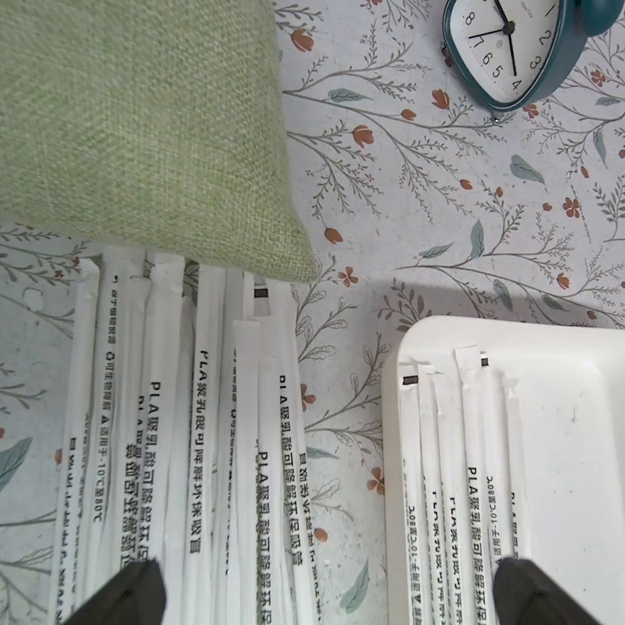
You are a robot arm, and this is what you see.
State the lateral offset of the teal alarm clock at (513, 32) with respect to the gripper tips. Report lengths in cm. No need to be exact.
Right 11 cm.

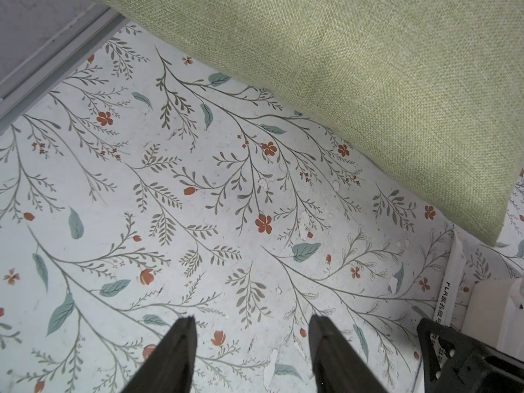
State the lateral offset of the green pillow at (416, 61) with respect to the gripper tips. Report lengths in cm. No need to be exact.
Right 10 cm.

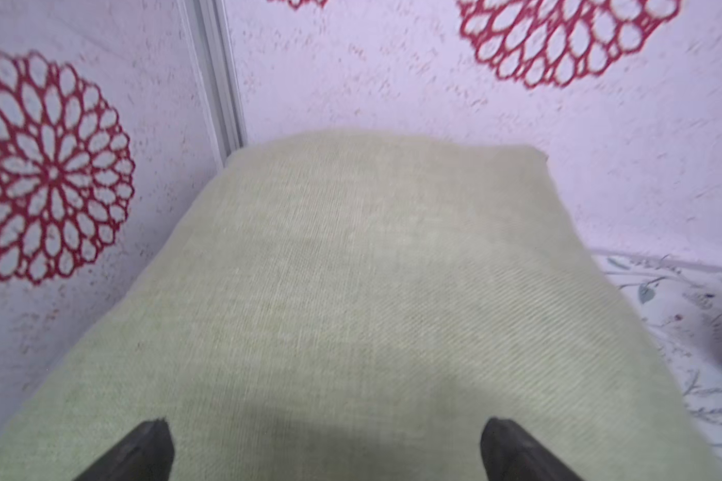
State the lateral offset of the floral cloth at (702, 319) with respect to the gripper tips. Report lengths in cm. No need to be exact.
Right 35 cm.

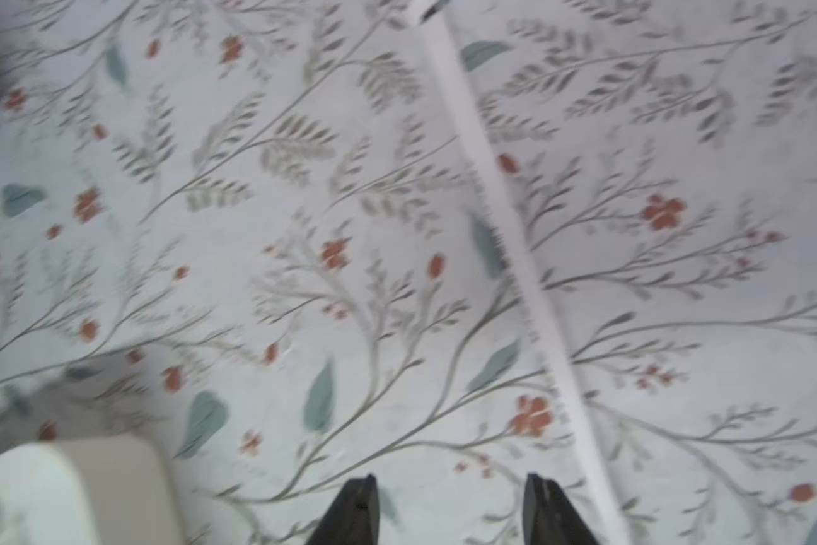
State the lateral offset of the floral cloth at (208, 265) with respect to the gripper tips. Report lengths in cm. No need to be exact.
Left 12 cm.

